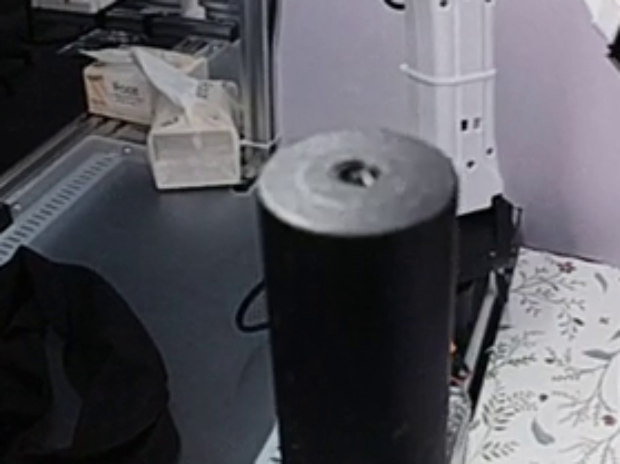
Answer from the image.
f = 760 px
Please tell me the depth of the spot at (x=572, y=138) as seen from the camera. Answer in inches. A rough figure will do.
approx. 28 in
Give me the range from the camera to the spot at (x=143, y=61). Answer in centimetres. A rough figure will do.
approx. 88 cm
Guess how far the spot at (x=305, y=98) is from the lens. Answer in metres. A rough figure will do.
approx. 0.82 m
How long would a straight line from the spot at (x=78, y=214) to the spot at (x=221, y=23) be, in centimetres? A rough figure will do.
approx. 54 cm
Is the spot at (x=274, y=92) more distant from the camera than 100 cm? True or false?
false
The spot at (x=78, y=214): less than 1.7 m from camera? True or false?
true
